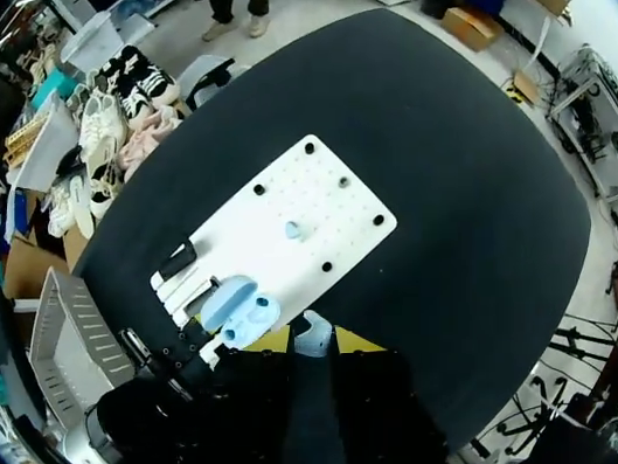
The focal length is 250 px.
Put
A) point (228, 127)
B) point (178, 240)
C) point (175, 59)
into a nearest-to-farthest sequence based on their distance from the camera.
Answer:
point (178, 240), point (228, 127), point (175, 59)

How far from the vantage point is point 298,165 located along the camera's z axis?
0.30 metres

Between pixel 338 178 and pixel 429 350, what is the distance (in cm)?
24.8

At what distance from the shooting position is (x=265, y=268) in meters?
0.28

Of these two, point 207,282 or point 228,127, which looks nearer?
point 207,282

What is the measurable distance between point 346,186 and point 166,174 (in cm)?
26.2

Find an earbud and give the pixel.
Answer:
[309, 333]

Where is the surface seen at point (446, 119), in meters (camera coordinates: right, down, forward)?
(0.209, -0.172, 0.305)

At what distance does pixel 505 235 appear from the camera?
276 millimetres

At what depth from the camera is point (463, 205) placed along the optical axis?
28.6 centimetres

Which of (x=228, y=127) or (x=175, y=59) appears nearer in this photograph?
(x=228, y=127)

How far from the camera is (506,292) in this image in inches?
10.41

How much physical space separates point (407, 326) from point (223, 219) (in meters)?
0.26

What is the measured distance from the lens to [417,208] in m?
0.29

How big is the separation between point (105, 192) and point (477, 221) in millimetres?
871

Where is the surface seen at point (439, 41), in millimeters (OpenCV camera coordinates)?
(262, -388, 334)

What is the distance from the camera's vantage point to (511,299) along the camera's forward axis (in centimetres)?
26.2

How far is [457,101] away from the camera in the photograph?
1.016ft
